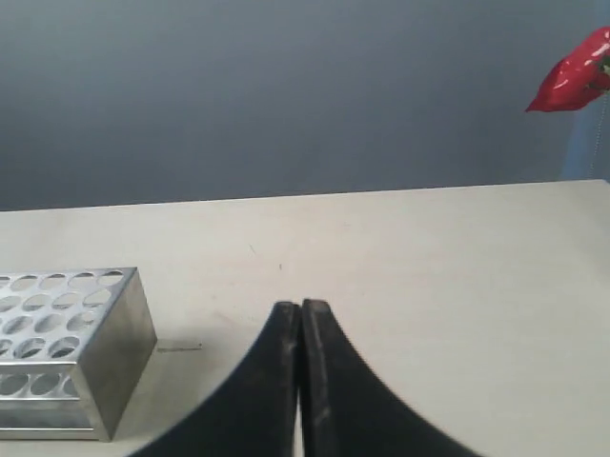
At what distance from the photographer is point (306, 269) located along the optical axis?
541mm

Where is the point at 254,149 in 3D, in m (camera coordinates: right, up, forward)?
(-0.102, 0.123, 0.964)

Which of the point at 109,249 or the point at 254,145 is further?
the point at 254,145

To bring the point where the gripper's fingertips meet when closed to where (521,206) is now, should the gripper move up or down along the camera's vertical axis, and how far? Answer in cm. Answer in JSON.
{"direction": "up", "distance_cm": 3.5}

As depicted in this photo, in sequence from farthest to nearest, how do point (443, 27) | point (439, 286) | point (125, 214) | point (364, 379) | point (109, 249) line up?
1. point (443, 27)
2. point (125, 214)
3. point (109, 249)
4. point (439, 286)
5. point (364, 379)

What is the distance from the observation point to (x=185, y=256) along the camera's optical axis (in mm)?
581

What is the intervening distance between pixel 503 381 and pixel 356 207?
1.061 feet

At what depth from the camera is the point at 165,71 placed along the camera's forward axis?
0.910 meters

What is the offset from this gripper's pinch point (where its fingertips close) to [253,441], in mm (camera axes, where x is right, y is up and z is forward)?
(-6, 1, -58)

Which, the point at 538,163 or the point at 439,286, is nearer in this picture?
the point at 439,286

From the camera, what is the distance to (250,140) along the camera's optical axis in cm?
95.6

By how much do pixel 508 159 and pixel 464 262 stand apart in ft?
1.530

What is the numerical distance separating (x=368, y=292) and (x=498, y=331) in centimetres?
13.0

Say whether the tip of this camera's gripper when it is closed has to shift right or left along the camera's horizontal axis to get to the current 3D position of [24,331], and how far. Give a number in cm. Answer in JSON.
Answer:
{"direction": "left", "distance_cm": 21.0}

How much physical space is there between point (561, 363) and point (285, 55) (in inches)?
26.58

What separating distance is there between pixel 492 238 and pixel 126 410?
43.6cm

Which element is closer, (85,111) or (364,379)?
(364,379)

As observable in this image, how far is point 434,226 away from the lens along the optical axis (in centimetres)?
60.5

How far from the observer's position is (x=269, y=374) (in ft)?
0.267

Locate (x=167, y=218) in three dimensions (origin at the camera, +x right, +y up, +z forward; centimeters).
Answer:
(-19.4, -1.4, 66.8)

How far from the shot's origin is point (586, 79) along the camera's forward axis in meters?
0.664

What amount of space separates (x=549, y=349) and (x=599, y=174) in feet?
1.952

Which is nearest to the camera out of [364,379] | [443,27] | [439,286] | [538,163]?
[364,379]

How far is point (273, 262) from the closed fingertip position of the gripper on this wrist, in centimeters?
44.1

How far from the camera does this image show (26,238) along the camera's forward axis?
25.36 inches

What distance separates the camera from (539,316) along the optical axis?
0.451 meters

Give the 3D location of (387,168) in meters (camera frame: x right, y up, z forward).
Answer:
(0.169, 0.080, 0.947)
